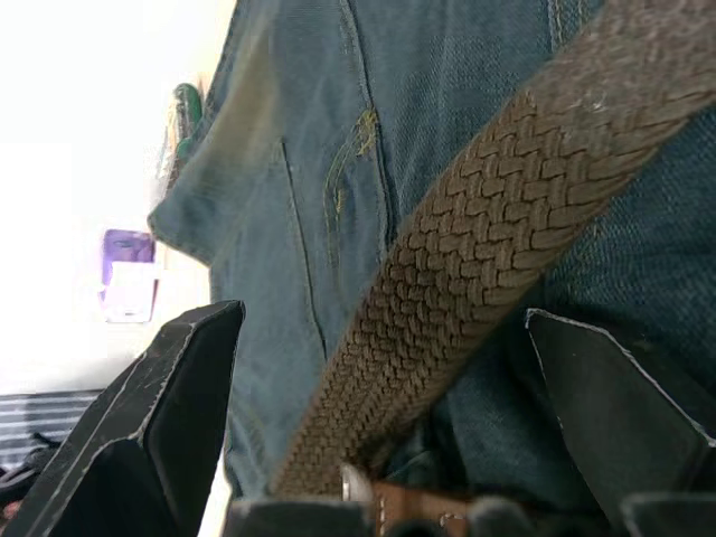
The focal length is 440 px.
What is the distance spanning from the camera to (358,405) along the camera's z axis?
0.129 metres

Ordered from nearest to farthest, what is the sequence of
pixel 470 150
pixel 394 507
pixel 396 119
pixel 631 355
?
1. pixel 631 355
2. pixel 470 150
3. pixel 394 507
4. pixel 396 119

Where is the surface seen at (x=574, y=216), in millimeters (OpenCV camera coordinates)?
(40, -10, 81)

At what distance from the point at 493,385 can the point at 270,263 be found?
173mm

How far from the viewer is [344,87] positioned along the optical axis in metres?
0.187

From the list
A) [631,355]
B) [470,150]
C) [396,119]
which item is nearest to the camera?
[631,355]

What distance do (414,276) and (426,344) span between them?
0.059ft

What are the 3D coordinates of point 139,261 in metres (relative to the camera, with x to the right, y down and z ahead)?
(-0.292, -0.013, 0.587)

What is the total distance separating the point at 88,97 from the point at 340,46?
0.705m

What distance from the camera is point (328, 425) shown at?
13.5 centimetres

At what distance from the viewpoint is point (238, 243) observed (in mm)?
307

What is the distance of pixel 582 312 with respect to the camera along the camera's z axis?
9.1 centimetres

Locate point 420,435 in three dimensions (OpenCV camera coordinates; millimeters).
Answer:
(18, 47, 127)

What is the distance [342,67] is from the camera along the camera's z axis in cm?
18.7

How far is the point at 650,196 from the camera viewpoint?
0.268 ft

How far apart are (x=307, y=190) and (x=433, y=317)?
132mm

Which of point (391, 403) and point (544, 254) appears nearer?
point (544, 254)

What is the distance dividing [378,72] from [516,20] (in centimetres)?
6.4

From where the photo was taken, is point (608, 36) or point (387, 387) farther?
point (387, 387)

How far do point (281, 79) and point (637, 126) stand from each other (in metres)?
0.210

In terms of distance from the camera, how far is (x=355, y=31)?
0.178 m

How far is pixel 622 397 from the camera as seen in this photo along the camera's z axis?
7.2cm

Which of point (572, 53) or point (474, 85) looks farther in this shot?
point (474, 85)
